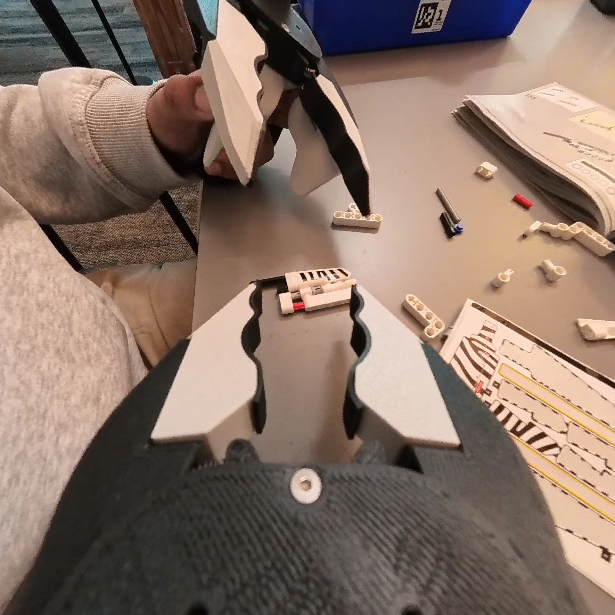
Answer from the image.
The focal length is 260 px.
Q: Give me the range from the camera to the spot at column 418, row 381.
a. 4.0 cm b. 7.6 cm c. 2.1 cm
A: b
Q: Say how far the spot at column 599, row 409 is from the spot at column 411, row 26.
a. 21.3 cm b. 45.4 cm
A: b
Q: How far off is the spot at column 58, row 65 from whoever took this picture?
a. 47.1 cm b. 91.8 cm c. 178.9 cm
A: c
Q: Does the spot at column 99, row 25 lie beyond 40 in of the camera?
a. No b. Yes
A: b
